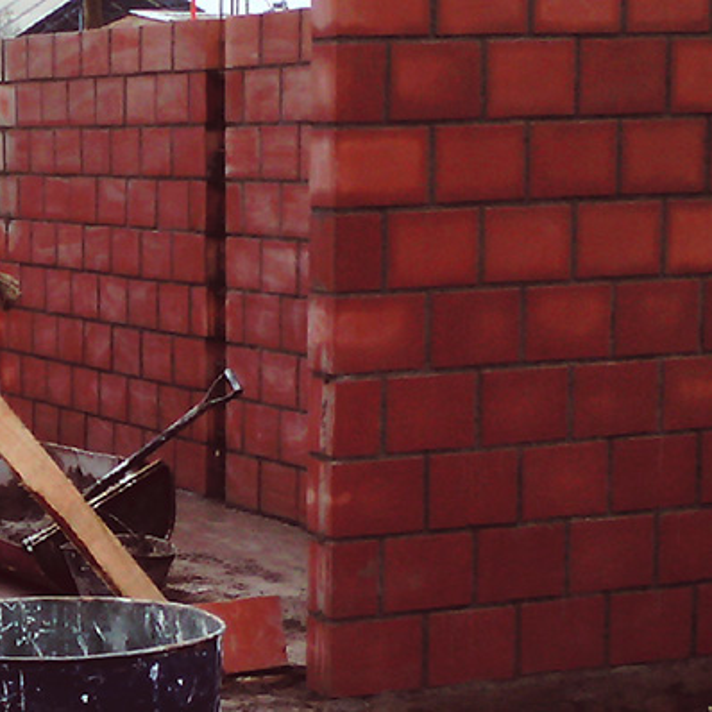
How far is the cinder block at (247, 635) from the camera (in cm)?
562.9
